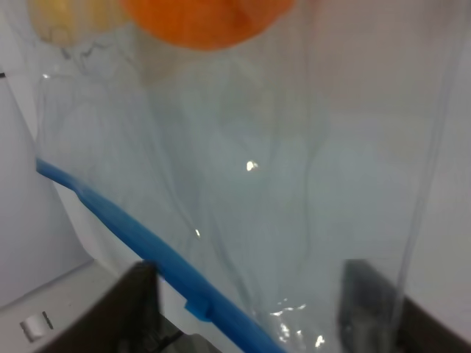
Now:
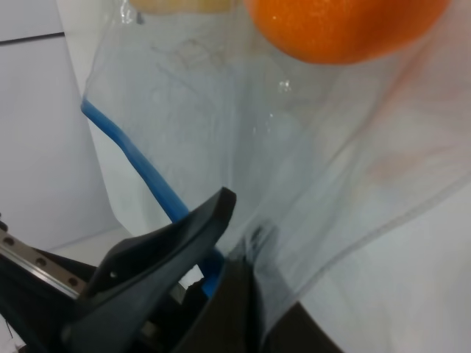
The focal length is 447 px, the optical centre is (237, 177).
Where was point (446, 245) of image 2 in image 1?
[373, 231]
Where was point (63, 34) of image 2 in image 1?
[4, 75]
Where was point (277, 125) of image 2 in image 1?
[201, 134]
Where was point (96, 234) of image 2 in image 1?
[71, 272]
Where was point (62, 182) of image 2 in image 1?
[26, 224]
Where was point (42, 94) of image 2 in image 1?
out of view
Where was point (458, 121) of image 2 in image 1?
[354, 104]
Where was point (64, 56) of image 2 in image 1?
[8, 97]
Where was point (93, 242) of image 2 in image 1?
[70, 280]
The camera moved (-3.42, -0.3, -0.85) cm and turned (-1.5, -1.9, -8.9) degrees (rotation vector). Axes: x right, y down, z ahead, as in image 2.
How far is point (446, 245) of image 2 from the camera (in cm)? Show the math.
Match in image 1: (373, 231)
Lens distortion: small
Corrected for the turn = (373, 231) rotated by (1.5, 1.9, 8.9) degrees = (380, 241)
Shift in x = 380 − 446 = -66 px
Pixels from centre = 380 − 237 = 143 px
Depth = (focal length × move right − pixels from centre × move ahead) ÷ shift = (447 × (-3.42) − 143 × (-0.85)) ÷ (-66) = (-1528.74 − (-121.55)) ÷ (-66) = -1407.19 ÷ (-66) = 21.3 cm
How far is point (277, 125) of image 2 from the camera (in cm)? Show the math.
Match in image 1: (201, 134)
Lens distortion: small
Corrected for the turn = (201, 134) rotated by (1.5, 1.9, 8.9) degrees = (224, 118)
Shift in x = 224 − 277 = -53 px
Pixels from centre = 224 − 237 = -13 px
Depth = (focal length × move right − pixels from centre × move ahead) ÷ shift = (447 × (-3.42) − (-13) × (-0.85)) ÷ (-53) = (-1528.74 − 11.05) ÷ (-53) = -1539.79 ÷ (-53) = 29.1 cm
